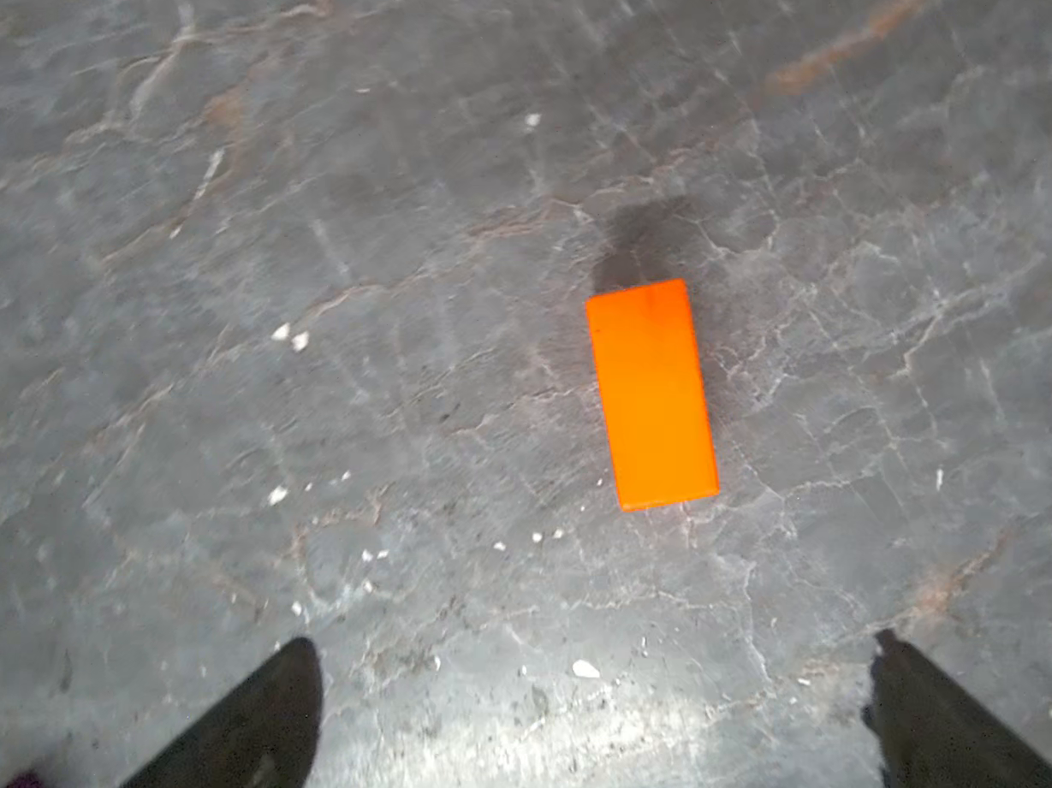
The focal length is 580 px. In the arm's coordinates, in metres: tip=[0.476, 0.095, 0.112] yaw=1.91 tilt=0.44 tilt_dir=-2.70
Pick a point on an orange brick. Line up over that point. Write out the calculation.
Orange brick: at (651, 393)
Where the gripper would land: (623, 517)
Error right in the image: about 0.008 m
Error up in the image: about 0.034 m
Image right, in the arm's axes = (cos(yaw), sin(yaw)) = (cos(1.91), sin(1.91)) = (-0.333, 0.943)
Image up, in the arm's axes = (-sin(yaw), cos(yaw)) = (-0.943, -0.333)
Move = error right * image right + error up * image up = 0.008 * (-0.333, 0.943) + 0.034 * (-0.943, -0.333) = (-0.035, -0.004) m
Goal = tip + move = (0.476, 0.095) + (-0.035, -0.004) = (0.441, 0.091) m
Distance to move = sqrt((-0.035)^2 + (-0.004)^2) = 0.035 m
Lined up before the move (within 0.02 m)? 0.035 >= 0.02, so no
